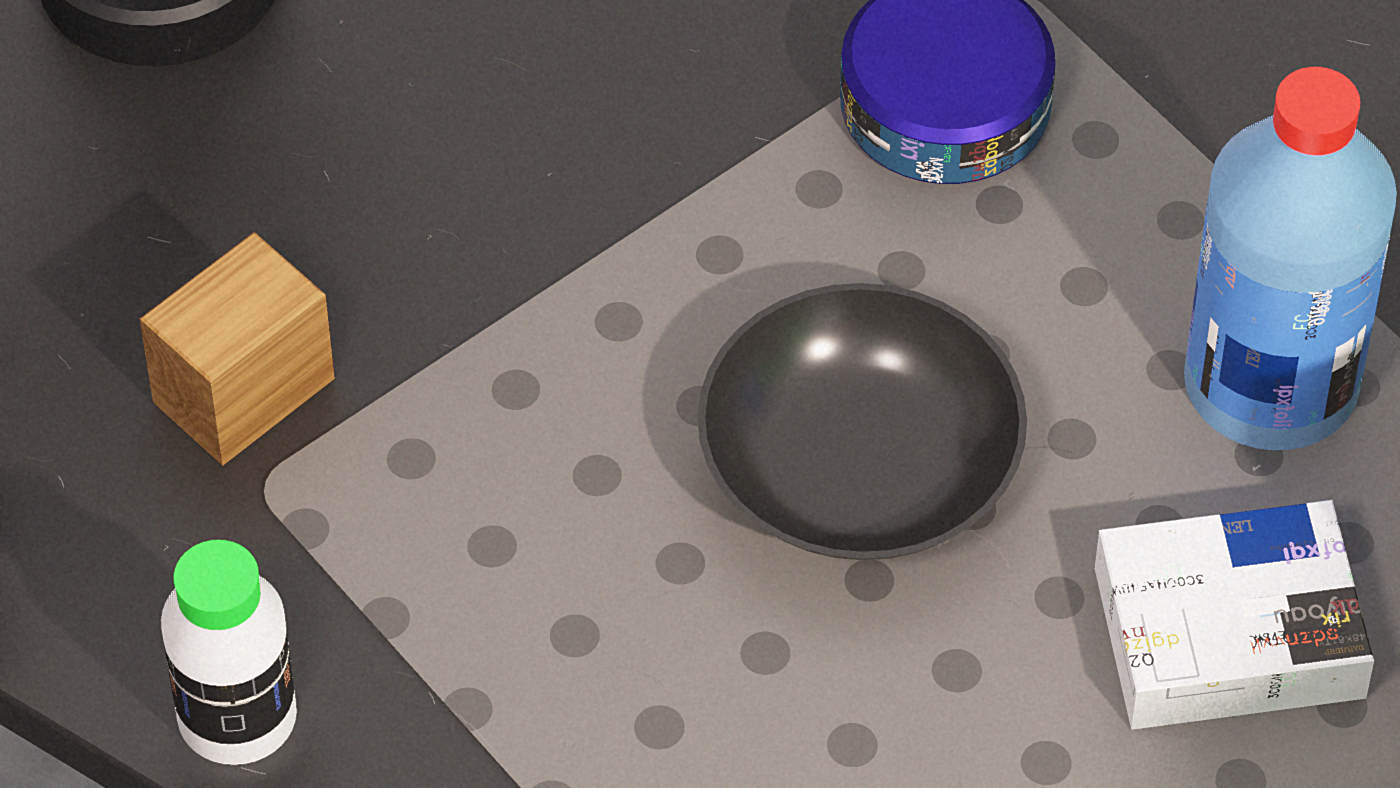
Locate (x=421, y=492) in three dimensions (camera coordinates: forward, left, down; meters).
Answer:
(1.961, 0.106, 0.038)

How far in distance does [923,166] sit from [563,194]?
0.144 m

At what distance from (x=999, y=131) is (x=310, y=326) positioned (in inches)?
11.20

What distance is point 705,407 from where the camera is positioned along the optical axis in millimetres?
1947

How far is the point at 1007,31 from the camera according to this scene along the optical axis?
204.0 centimetres

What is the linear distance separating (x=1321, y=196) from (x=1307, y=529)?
13.6 cm

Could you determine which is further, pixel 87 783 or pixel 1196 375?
pixel 87 783

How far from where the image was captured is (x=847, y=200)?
6.684 ft

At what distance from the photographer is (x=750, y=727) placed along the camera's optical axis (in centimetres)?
190.4

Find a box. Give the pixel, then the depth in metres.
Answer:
(1233,614), 1.897 metres

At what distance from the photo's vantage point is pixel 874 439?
1.970 metres

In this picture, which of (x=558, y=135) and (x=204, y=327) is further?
(x=558, y=135)

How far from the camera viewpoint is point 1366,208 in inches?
73.54

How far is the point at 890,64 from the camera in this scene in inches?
79.96

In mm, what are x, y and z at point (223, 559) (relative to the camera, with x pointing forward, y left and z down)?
(1833, 170, 59)

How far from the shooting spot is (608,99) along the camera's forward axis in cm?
206.8

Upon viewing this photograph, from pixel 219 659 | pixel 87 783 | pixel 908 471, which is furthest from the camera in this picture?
pixel 87 783

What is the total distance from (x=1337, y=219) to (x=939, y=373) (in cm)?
18.9

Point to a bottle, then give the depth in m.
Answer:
(1290, 269), 1.872 m
